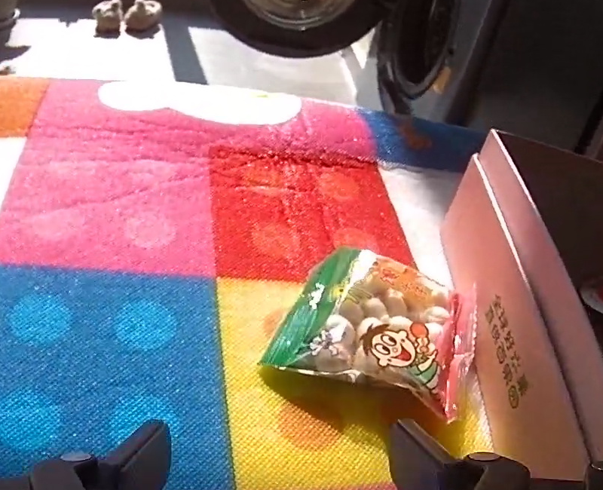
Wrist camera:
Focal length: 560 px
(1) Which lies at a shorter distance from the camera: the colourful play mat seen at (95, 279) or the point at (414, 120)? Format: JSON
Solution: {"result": "colourful play mat seen at (95, 279)"}
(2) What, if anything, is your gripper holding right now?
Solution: Nothing; it's empty.
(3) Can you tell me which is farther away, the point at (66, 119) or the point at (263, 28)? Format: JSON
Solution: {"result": "point at (263, 28)"}
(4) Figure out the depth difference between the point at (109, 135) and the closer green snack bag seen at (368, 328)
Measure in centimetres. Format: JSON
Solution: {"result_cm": 8.1}
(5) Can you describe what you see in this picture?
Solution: A small, partly clear snack packet with a cartoon face lies on a brightly coloured patchwork cloth beside a pink box, with your open gripper's fingers at the bottom edge and a grey floor with dark, round-shaped objects in the background.
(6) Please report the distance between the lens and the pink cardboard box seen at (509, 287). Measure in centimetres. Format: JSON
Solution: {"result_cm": 21.2}
